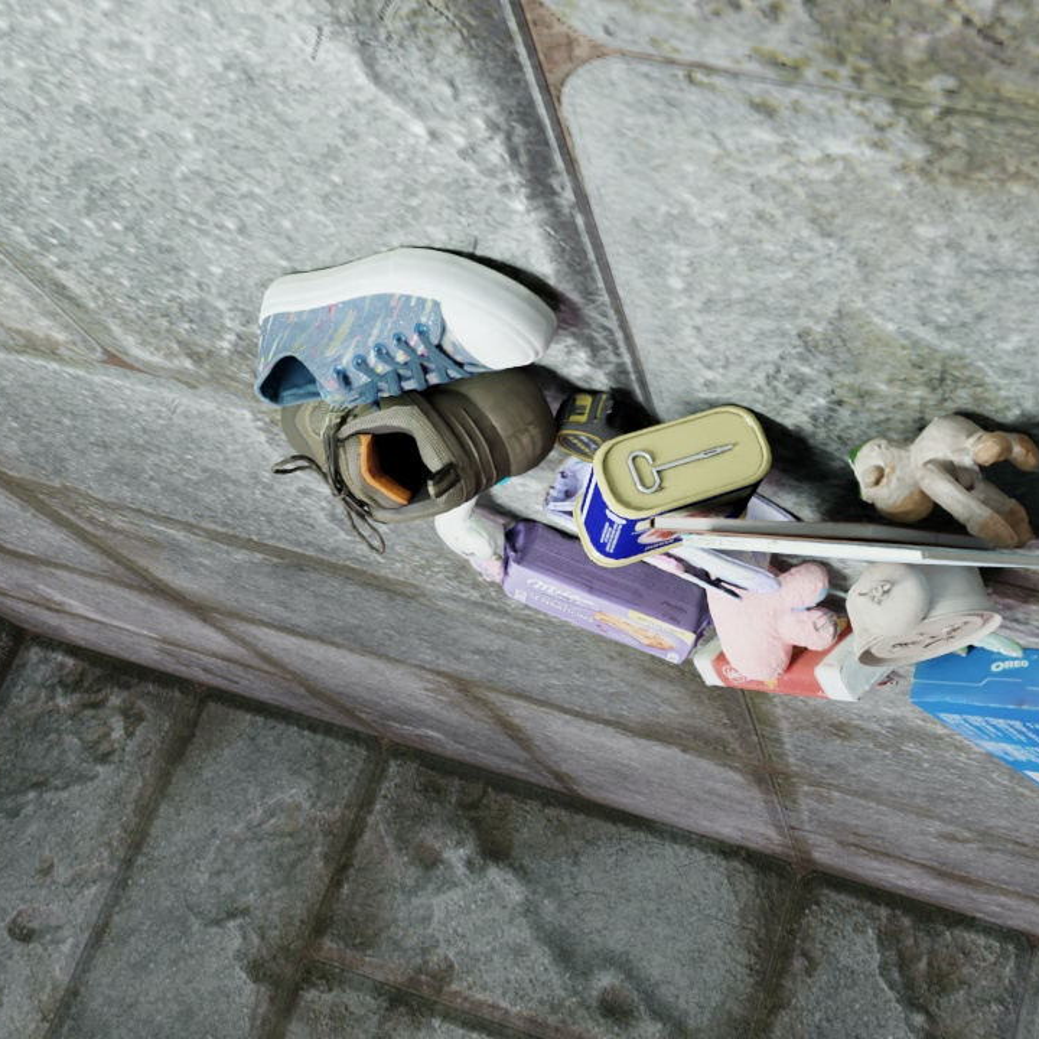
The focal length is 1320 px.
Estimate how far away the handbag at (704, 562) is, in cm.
97.0
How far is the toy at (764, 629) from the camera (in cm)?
105.0
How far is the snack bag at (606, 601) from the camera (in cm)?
119.0
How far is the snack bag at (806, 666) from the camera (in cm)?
112.2
